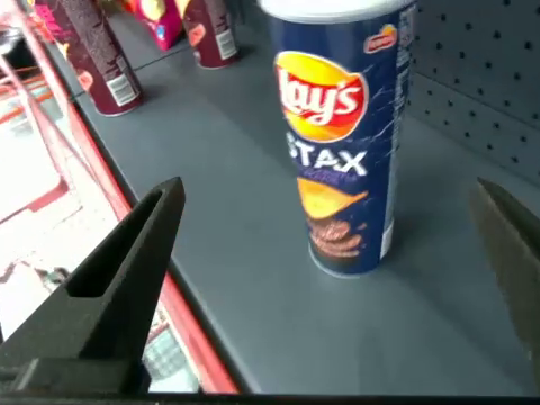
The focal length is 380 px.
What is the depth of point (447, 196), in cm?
33.8
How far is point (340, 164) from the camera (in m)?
0.204
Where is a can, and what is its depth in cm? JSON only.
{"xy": [98, 50], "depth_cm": 42.4}
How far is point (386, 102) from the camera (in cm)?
17.9
